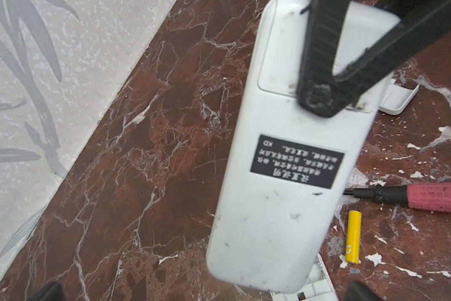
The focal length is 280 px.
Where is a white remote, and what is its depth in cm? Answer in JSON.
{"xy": [283, 191], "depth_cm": 12.6}
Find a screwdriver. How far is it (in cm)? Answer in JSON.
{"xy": [445, 197], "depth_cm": 22.6}
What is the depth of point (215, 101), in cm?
43.4
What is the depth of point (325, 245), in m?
0.267
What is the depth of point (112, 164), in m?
0.475
